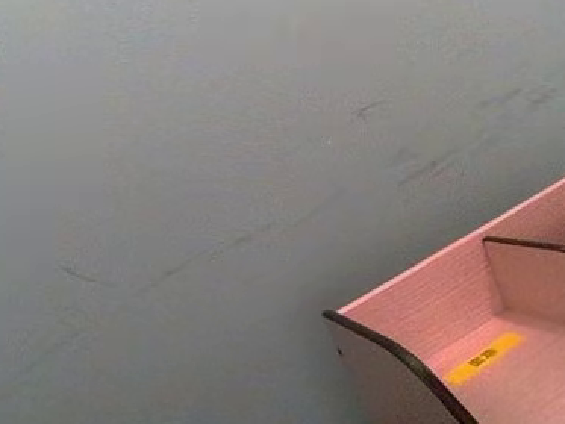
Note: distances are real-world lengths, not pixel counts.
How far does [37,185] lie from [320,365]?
0.222 meters

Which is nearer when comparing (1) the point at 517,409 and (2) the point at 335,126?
(1) the point at 517,409

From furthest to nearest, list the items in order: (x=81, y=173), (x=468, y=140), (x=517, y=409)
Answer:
(x=468, y=140) → (x=81, y=173) → (x=517, y=409)

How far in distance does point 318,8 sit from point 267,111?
0.232 ft

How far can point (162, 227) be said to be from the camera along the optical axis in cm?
36.8

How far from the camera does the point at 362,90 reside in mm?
388

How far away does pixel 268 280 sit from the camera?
1.301 ft

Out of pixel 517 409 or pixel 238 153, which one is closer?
pixel 517 409

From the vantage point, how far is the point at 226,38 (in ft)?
1.170

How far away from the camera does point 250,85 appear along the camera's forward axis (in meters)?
0.367

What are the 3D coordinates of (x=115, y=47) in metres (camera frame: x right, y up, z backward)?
(-0.094, 0.092, -0.340)

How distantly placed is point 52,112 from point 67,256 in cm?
8.4

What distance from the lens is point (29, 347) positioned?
1.178 ft

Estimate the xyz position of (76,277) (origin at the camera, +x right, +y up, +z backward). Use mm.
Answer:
(-123, -39, -359)

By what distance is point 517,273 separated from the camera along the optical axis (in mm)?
345

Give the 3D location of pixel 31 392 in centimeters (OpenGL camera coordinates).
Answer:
(-15.3, -11.1, -36.5)

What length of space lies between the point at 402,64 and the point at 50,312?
0.888ft

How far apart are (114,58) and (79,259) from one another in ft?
0.391

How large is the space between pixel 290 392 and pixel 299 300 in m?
0.069

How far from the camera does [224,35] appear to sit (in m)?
0.356

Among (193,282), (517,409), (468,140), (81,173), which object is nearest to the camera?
(517,409)

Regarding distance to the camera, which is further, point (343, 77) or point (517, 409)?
point (343, 77)

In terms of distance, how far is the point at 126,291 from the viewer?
370 mm
